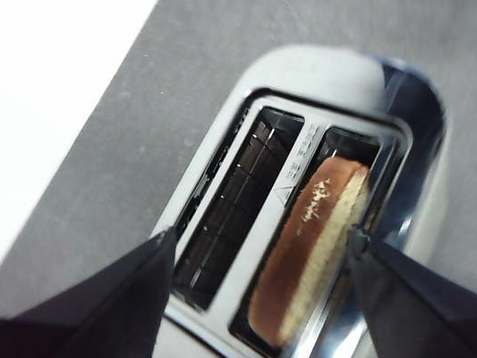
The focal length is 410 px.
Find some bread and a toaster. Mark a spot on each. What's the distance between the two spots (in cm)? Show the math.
Bread: at (308, 250), depth ≈ 19.8 cm
Toaster: at (308, 103), depth ≈ 27.7 cm
Offset across the image ≈ 8.3 cm
Depth offset = 27.7 − 19.8 = 7.9 cm
Distance = √(offset across the image² + depth offset²) = √(8.3² + 7.9²) = 11.5 cm
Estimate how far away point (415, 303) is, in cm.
8.7
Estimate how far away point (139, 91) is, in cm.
60.9
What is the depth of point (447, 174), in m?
0.400
